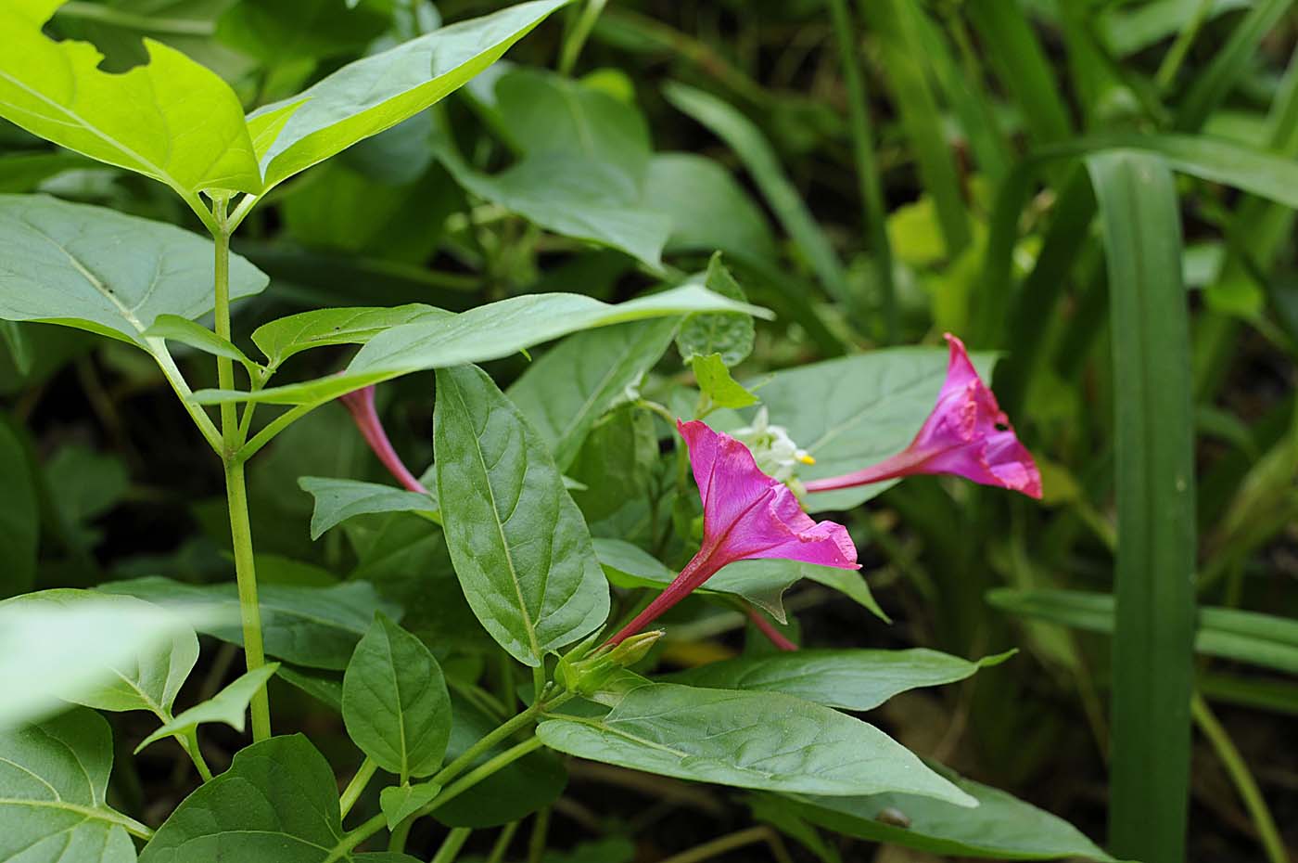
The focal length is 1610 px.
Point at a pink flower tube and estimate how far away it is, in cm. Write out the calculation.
Pixel: (744, 521)
Endpoints: (612, 638), (843, 526)
Size in pixels = √((843 − 612)² + (638 − 526)²) = 257 px
Physical size ≈ 4.1 cm
Distance from the camera = focal length × physical size / size in pixels = 1610 × 4.1 / 257 = 25.7 cm
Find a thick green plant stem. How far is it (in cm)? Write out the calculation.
Pixel: (239, 483)
Endpoints: (216, 203), (259, 737)
Size in pixels = √((259 − 216)² + (737 − 203)²) = 536 px
Physical size ≈ 8.4 cm
Distance from the camera = focal length × physical size / size in pixels = 1610 × 8.4 / 536 = 25.2 cm
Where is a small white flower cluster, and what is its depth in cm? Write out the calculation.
Pixel: (772, 448)
Endpoints: (750, 425), (795, 472)
Size in pixels = √((795 − 750)² + (472 − 425)²) = 65 px
Physical size ≈ 1.2 cm
Distance from the camera = focal length × physical size / size in pixels = 1610 × 1.2 / 65 = 29.7 cm
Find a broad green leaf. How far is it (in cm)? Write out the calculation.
Pixel: (486, 337)
Endpoints: (195, 399), (766, 311)
Size in pixels = √((766 − 195)² + (399 − 311)²) = 578 px
Physical size ≈ 7.9 cm
Distance from the camera = focal length × physical size / size in pixels = 1610 × 7.9 / 578 = 22.0 cm
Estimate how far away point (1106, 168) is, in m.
0.38
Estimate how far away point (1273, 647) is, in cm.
35.9
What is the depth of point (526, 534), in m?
0.26
